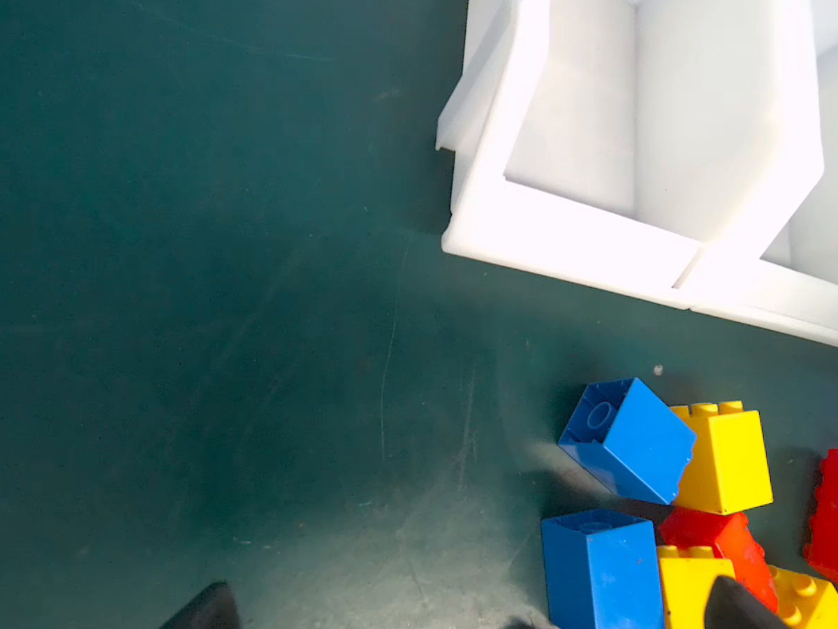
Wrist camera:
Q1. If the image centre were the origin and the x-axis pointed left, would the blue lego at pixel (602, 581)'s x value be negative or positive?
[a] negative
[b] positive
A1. [a]

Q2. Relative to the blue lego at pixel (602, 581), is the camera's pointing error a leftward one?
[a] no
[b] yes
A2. [b]

